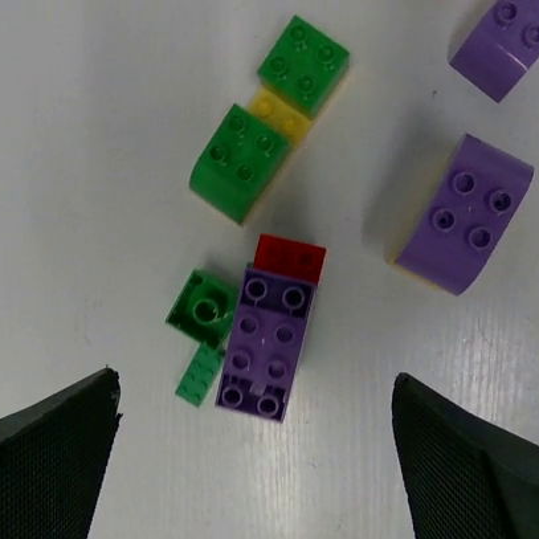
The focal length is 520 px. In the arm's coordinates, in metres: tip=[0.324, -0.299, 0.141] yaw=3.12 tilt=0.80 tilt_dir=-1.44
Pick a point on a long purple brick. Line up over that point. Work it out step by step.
Long purple brick: pixel (269, 344)
Where the gripper would land: (288, 346)
Gap right in the picture ≈ -0.008 m
Gap up in the picture ≈ 0.000 m
Picture right, in the arm's axes = (cos(yaw), sin(yaw)) = (cos(3.12), sin(3.12)) = (-1.000, 0.022)
Picture up, in the arm's axes = (-sin(yaw), cos(yaw)) = (-0.022, -1.000)
Move = gap right * picture right + gap up * picture up = -0.008 * (-1.000, 0.022) + 0.000 * (-0.022, -1.000) = (0.008, 0.000) m
Goal = tip + move = (0.324, -0.299) + (0.008, 0.000) = (0.332, -0.299) m
Length of the move = sqrt(0.008^2 + 0.000^2) = 0.008 m
Lined up before moving (within 0.02 m)? 0.008 < 0.02, so yes
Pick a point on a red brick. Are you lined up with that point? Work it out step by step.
Red brick: pixel (289, 254)
Where the gripper would land: (288, 346)
Gap right in the picture ≈ -0.003 m
Gap up in the picture ≈ 0.040 m
Picture right, in the arm's axes = (cos(yaw), sin(yaw)) = (cos(3.12), sin(3.12)) = (-1.000, 0.022)
Picture up, in the arm's axes = (-sin(yaw), cos(yaw)) = (-0.022, -1.000)
Move = gap right * picture right + gap up * picture up = -0.003 * (-1.000, 0.022) + 0.040 * (-0.022, -1.000) = (0.002, -0.040) m
Goal = tip + move = (0.324, -0.299) + (0.002, -0.040) = (0.326, -0.339) m
Length of the move = sqrt(0.002^2 + (-0.040)^2) = 0.040 m
Lined up (within 0.02 m)? 0.040 >= 0.02, so no
